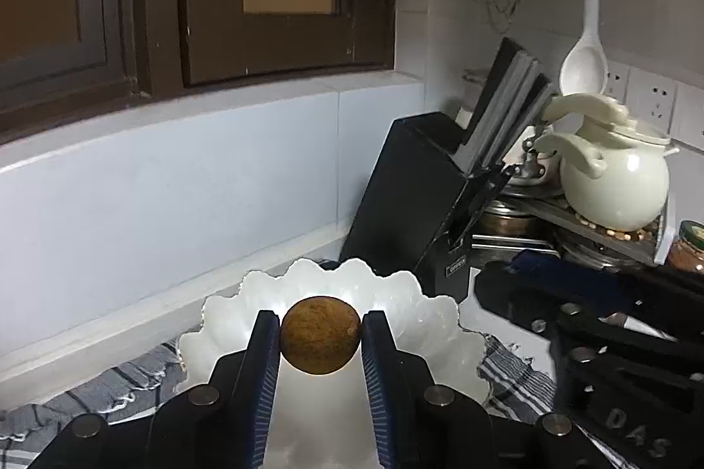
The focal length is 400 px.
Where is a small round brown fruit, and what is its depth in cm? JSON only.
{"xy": [320, 342], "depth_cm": 11.6}
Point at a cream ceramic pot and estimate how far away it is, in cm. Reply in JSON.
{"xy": [614, 183], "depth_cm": 36.0}
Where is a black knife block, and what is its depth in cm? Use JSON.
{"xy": [421, 196], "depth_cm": 40.2}
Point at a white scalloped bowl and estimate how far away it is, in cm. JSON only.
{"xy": [223, 337], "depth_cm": 38.7}
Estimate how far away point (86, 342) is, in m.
0.359
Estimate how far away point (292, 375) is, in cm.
38.5
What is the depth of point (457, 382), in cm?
33.1
